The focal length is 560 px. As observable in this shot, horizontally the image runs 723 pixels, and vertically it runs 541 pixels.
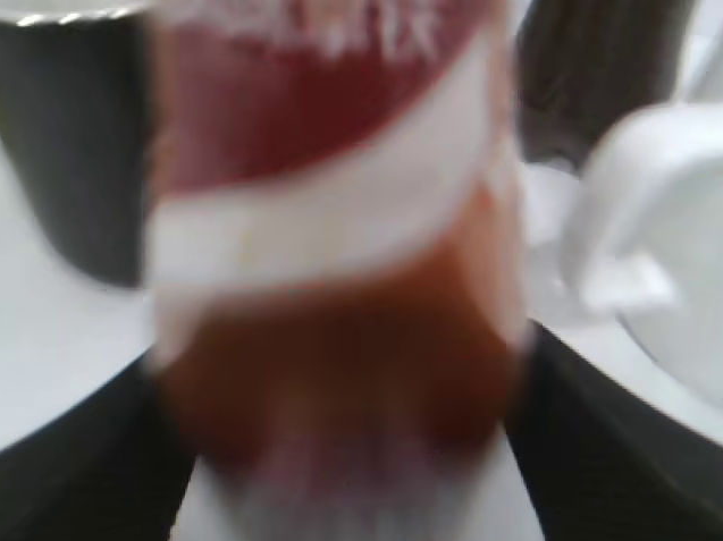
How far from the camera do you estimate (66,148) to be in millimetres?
123

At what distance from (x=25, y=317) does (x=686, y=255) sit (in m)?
0.165

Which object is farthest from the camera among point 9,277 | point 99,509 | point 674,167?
point 9,277

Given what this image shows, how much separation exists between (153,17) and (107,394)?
0.071m

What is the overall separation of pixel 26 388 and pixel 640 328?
0.502ft

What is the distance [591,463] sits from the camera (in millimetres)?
84

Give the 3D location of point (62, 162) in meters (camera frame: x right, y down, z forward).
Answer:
(-0.067, -0.024, 0.126)

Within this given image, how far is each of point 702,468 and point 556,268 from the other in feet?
0.301

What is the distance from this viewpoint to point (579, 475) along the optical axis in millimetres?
89

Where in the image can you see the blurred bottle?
(338, 260)

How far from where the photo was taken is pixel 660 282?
0.135m

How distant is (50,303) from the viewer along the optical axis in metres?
0.151

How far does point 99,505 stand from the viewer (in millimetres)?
73

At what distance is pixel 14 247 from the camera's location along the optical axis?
0.163 m

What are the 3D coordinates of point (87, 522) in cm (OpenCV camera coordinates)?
(-3.4, 3.1, 7.0)

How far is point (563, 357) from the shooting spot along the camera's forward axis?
0.333 feet

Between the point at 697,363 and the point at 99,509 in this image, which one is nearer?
the point at 99,509

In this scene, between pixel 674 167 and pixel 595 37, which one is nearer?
pixel 674 167
